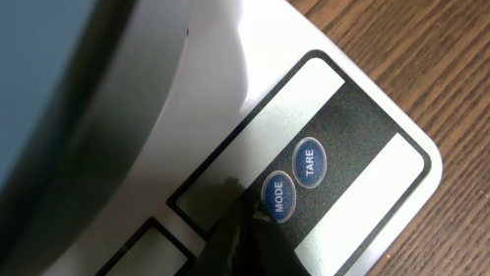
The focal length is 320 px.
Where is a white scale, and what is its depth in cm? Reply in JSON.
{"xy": [278, 118], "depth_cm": 10.1}
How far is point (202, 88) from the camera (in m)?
0.101
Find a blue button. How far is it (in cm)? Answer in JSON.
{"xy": [309, 154], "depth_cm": 10.1}
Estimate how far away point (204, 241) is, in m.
0.097
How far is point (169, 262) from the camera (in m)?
0.096
